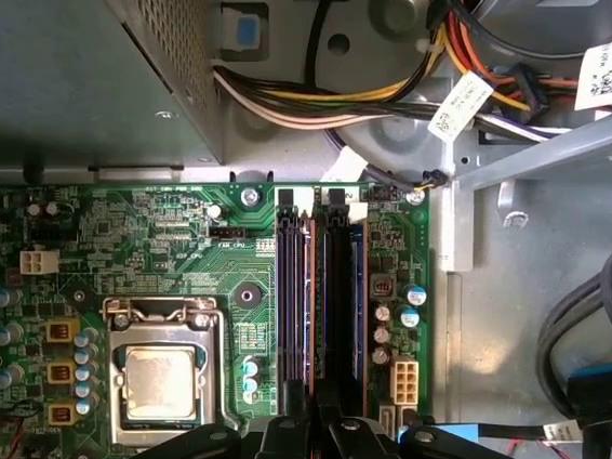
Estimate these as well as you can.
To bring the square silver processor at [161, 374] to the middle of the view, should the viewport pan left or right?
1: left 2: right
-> 1
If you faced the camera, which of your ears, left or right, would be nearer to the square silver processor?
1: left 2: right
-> 2
